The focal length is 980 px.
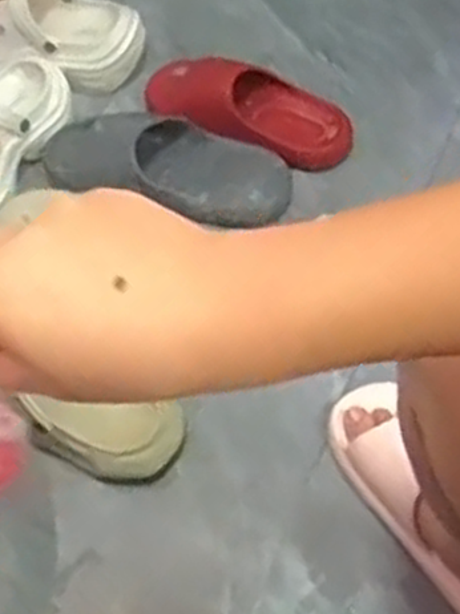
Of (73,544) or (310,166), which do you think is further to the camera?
(310,166)

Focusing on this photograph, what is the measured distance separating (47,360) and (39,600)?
60.8cm

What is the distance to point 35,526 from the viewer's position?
36.77 inches

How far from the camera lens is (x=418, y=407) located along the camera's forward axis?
0.508 metres

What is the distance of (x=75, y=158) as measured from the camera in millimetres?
1078

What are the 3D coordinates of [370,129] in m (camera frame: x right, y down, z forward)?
(0.159, -0.202, 1.099)

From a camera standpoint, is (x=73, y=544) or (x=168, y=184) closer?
(x=73, y=544)

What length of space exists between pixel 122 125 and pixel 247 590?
0.515m

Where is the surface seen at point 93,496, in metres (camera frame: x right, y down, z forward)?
(-0.126, 0.173, 0.929)

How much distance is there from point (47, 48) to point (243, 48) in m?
0.234

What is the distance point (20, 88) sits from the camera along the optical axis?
110.1 centimetres

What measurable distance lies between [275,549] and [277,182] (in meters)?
0.382

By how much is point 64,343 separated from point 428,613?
622mm

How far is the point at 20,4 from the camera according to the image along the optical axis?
1104 millimetres

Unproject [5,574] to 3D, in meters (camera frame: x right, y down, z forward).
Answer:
(-0.203, 0.240, 0.919)

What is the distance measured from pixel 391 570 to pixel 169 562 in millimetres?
195

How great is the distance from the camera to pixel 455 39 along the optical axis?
3.911ft

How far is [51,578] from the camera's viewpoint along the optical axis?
91.0cm

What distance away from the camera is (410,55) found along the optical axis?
3.862 feet

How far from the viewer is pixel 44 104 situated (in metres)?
1.118
